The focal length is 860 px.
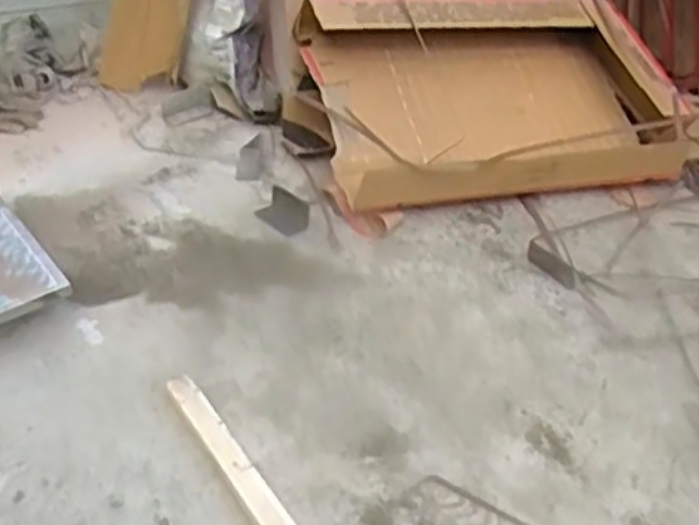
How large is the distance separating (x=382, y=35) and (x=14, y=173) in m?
0.632

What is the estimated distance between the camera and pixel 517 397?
1.046m

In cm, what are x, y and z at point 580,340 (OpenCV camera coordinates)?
(30.0, 10.1, 113.3)

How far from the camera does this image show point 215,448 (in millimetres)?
946

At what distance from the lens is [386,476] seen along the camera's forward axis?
3.080 feet

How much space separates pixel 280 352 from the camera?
1.077 metres

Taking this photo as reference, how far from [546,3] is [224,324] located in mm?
859

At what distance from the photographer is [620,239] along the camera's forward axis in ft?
4.377

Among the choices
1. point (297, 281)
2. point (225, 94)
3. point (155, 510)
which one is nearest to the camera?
point (155, 510)

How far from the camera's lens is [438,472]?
3.119ft

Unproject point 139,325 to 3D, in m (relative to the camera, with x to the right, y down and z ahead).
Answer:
(-0.272, 0.082, 1.110)

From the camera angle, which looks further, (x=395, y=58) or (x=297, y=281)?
(x=395, y=58)

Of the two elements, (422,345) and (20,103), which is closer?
(422,345)

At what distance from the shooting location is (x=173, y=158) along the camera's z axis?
4.752 feet

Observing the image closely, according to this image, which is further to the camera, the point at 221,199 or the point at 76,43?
the point at 76,43

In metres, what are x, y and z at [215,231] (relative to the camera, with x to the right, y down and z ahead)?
(-0.201, -0.046, 1.284)

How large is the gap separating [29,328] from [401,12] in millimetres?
772

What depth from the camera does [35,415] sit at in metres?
0.968

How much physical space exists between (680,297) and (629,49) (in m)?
0.511

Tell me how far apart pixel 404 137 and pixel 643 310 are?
48.1 centimetres

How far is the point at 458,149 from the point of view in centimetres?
143.2

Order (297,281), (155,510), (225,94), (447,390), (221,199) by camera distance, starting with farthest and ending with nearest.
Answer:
1. (225,94)
2. (221,199)
3. (297,281)
4. (447,390)
5. (155,510)

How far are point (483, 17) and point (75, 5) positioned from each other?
33.12 inches
